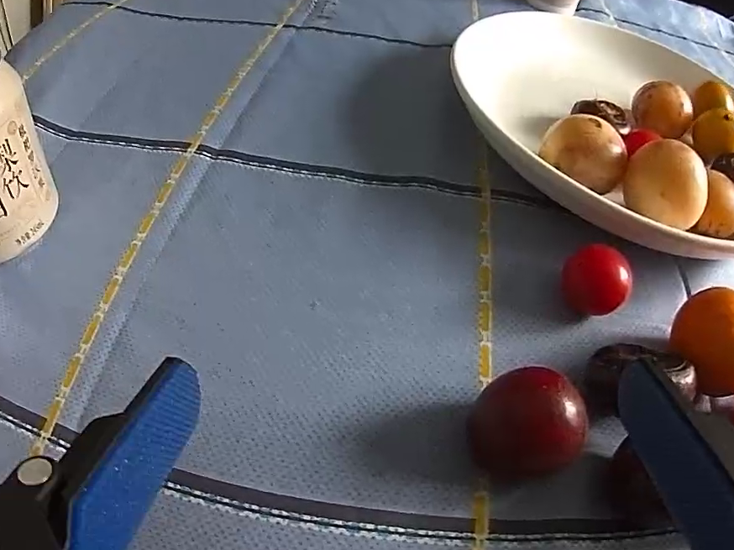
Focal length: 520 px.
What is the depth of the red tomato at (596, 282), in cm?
22.0
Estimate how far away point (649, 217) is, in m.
0.236
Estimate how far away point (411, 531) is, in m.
0.147
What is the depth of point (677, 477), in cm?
8.0
